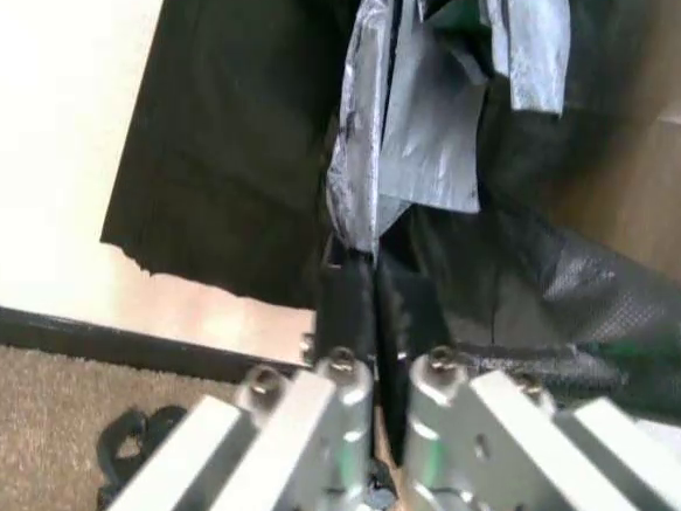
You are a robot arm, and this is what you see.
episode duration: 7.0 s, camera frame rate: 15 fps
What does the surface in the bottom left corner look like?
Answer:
Speckled tan, like carpet
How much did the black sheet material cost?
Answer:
The photo doesn't show what the black sheet material cost.
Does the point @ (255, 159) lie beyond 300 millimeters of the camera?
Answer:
Nope
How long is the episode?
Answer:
7.0 s
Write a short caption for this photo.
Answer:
Robot gripper holding silvery tape-like material over black sheeting
